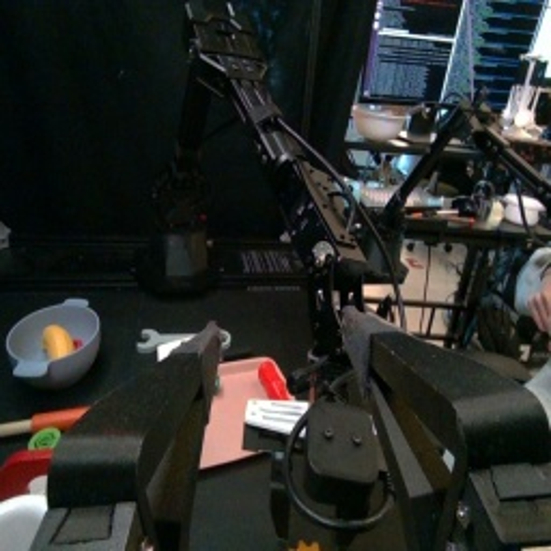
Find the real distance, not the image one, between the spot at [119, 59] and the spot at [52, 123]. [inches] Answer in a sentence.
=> distance from the spot at [119, 59] to the spot at [52, 123] is roughly 7.8 in
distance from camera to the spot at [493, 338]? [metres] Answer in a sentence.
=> The range from the camera to the spot at [493, 338] is 1.418 m.
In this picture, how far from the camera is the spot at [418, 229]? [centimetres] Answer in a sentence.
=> Relative to the camera, the spot at [418, 229] sits at a depth of 106.0 cm.
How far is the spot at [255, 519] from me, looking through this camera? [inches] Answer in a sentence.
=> In camera coordinates, the spot at [255, 519] has a depth of 15.3 in.
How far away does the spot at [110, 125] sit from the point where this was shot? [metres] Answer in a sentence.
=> Measured from the camera, the spot at [110, 125] is 0.796 m away.
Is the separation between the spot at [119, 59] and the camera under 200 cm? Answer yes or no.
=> yes
